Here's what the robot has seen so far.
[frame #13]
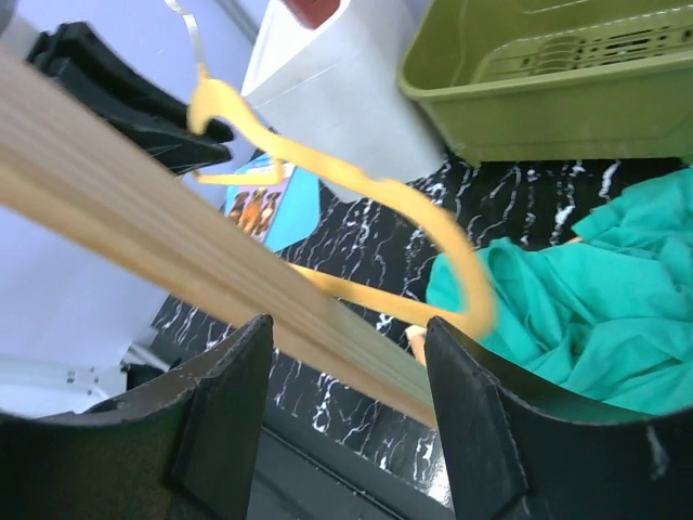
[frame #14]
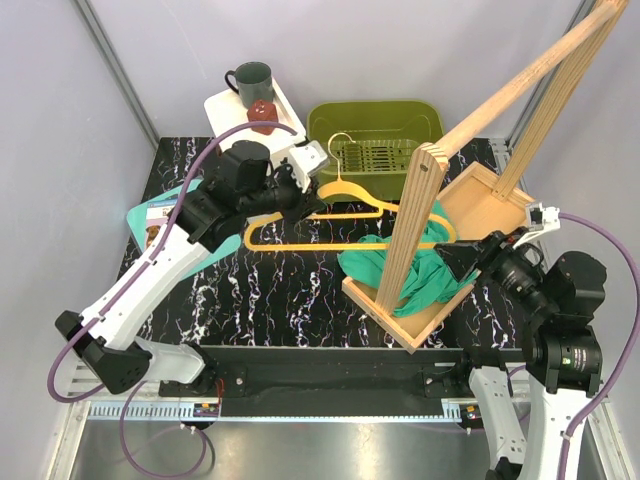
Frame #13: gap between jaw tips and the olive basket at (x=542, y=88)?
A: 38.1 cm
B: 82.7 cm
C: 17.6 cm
A
